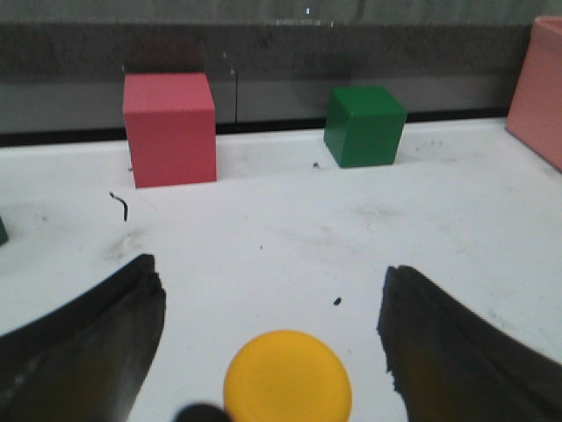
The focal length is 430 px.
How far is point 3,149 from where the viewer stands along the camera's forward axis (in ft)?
1.13

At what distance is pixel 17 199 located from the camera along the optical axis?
0.30 meters

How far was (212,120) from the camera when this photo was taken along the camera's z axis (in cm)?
29.6

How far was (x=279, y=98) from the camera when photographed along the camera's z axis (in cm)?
38.5

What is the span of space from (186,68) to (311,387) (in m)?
0.28

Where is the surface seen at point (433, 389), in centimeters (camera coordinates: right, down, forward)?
(3.0, 3.9, 8.5)

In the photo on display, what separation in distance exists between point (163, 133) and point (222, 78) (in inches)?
3.53

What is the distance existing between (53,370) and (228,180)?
268 millimetres

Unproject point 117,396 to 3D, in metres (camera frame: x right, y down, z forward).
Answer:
(-0.033, 0.041, 0.087)

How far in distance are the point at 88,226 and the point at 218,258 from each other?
0.09 metres

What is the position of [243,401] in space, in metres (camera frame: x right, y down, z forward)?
(-0.010, 0.058, 0.119)

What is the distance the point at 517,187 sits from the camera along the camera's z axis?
35.5 cm

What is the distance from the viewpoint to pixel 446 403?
0.08 meters

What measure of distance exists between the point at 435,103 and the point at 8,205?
37.8 cm

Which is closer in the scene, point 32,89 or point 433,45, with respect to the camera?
point 32,89

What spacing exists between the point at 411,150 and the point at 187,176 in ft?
0.66

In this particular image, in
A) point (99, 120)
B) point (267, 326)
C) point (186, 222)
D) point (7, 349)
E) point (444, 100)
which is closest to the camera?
point (7, 349)

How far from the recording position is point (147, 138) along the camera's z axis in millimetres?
294

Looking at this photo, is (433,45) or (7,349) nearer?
(7,349)

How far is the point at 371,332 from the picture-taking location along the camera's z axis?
23.1 cm

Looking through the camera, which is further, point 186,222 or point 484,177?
point 484,177

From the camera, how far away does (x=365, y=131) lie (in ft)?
1.12

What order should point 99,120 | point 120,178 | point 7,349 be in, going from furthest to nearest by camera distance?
point 99,120, point 120,178, point 7,349
